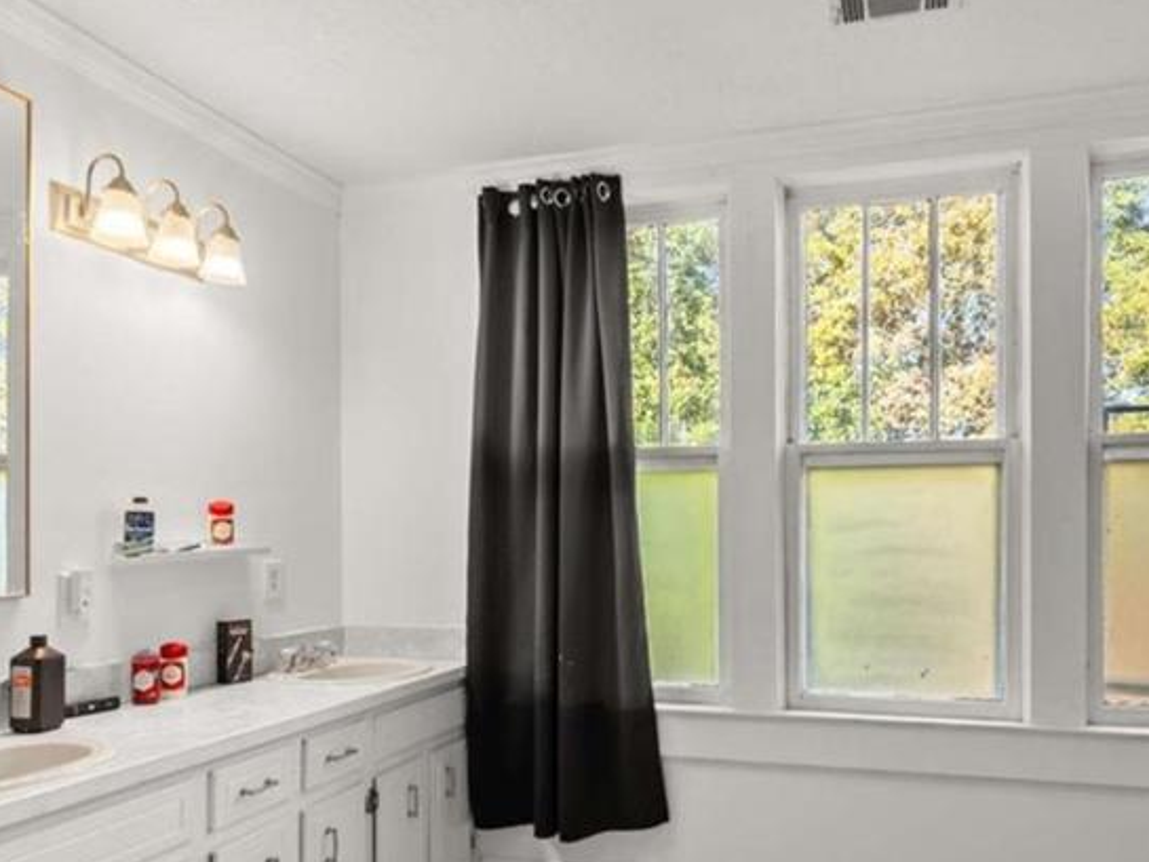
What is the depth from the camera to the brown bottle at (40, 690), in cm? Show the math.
Opposite edges: (37, 635), (37, 733)
True size parallel to the image plane ≈ 22.5 cm
Size in the image = 733 - 635 = 98 px
Focal length ≈ 840 px
Depth = focal length × true size / size in the image = 840 × 22.5 / 98 = 192.9 cm
